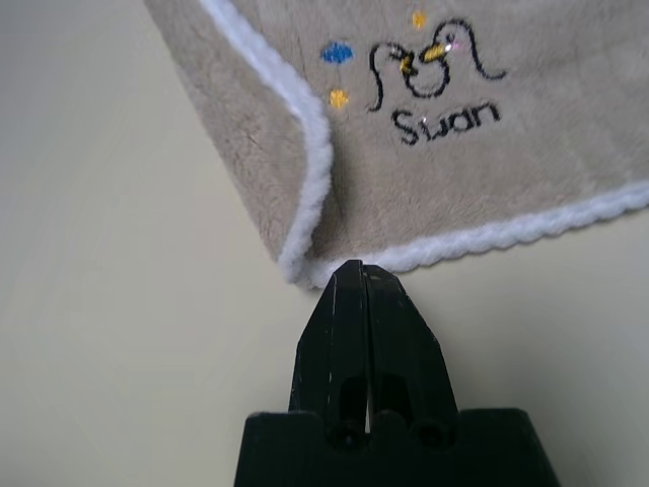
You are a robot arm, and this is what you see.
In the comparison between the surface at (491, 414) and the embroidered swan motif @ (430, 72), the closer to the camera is the surface at (491, 414).
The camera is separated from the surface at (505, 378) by 13.8 cm.
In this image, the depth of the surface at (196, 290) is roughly 14.6 cm.
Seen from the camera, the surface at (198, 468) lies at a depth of 13.7 cm.
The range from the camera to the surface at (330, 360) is 8.2 cm.
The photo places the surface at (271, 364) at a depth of 14.1 cm.
